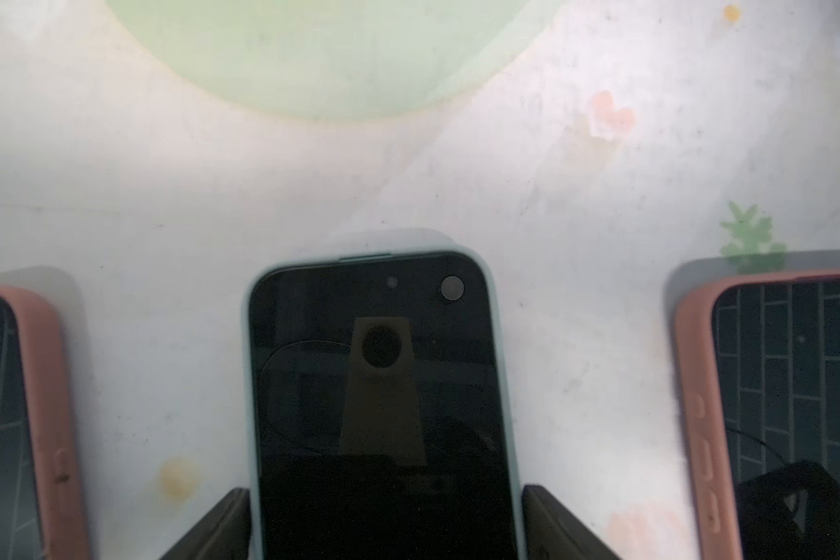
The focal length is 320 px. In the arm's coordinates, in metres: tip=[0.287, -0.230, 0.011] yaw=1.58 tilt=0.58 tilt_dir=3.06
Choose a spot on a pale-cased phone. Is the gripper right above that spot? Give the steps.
Pale-cased phone: at (380, 400)
Going straight down, the gripper lands at: (386, 492)
Offset right in the picture ~ -0.002 m
Offset up in the picture ~ 0.025 m
Picture right, in the arm's axes = (cos(yaw), sin(yaw)) = (cos(1.58), sin(1.58)) = (-0.009, 1.000)
Picture up, in the arm's axes = (-sin(yaw), cos(yaw)) = (-1.000, -0.009)
Move = offset right * picture right + offset up * picture up = -0.002 * (-0.009, 1.000) + 0.025 * (-1.000, -0.009) = (-0.025, -0.002) m
Goal = tip + move = (0.287, -0.230) + (-0.025, -0.002) = (0.262, -0.232) m
Length of the move = sqrt((-0.025)**2 + (-0.002)**2) = 0.025 m
Lined up (within 0.02 m)? 0.025 >= 0.02, so no
